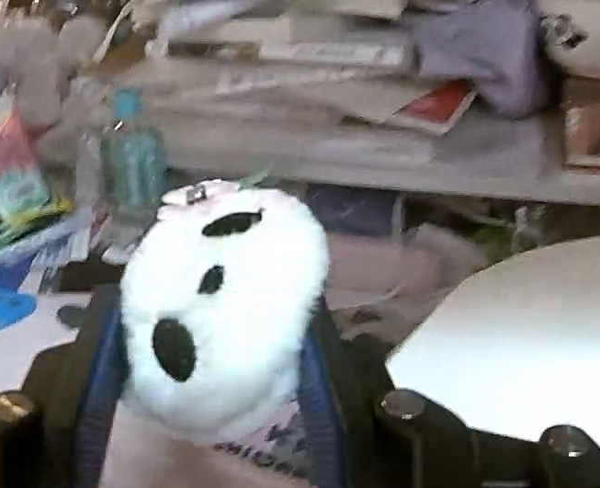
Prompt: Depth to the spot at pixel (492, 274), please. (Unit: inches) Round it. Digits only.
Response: 8

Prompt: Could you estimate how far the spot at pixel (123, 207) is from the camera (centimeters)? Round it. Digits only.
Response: 46

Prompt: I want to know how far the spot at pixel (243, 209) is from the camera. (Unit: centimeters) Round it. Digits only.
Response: 12

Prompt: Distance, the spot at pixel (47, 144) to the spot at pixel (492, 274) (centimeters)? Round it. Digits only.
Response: 46

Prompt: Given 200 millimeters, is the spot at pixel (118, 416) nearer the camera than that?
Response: No.

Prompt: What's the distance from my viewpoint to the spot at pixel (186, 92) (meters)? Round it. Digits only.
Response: 0.44

